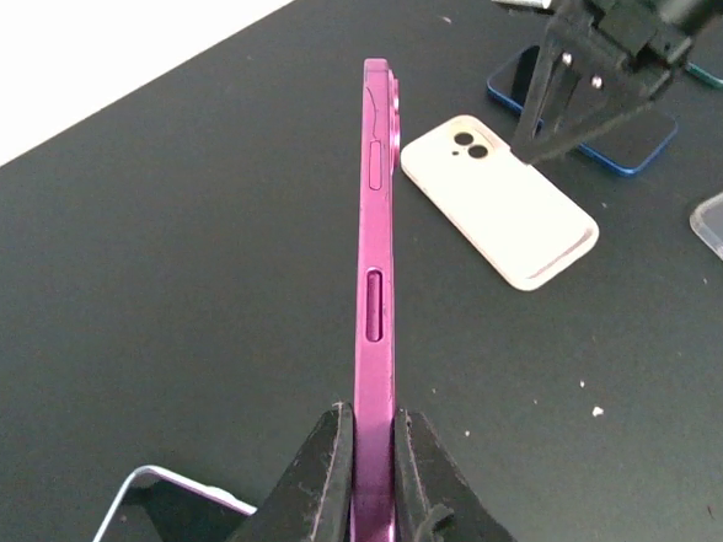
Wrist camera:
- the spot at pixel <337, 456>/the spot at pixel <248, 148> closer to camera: spot at pixel <337, 456>
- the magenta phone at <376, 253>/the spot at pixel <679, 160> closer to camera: magenta phone at <376, 253>
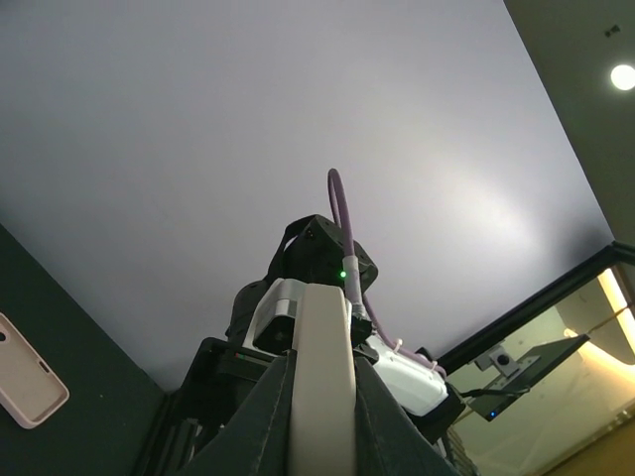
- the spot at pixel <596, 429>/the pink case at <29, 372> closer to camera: pink case at <29, 372>
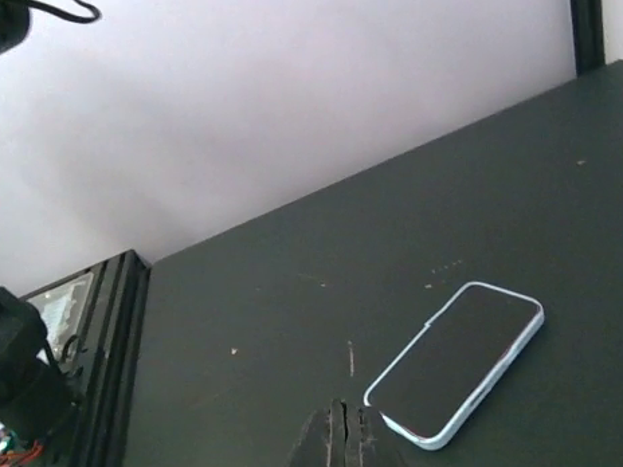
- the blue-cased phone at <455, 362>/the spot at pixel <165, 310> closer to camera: blue-cased phone at <455, 362>
